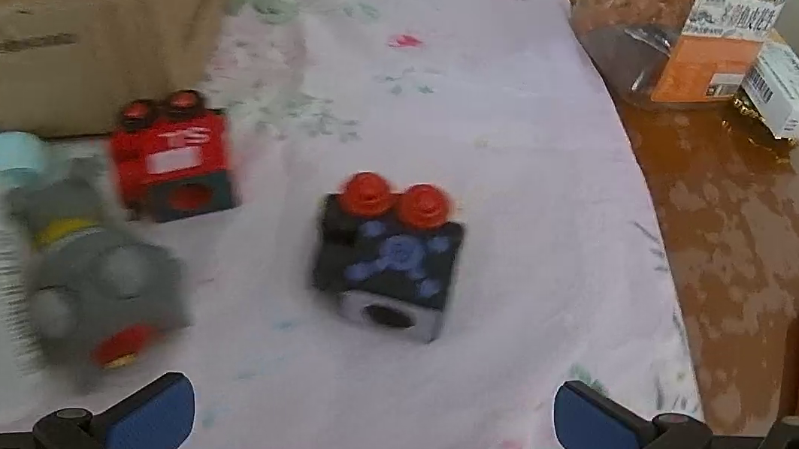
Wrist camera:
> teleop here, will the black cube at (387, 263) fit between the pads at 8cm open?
Yes.
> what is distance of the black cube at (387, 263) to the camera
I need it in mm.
180
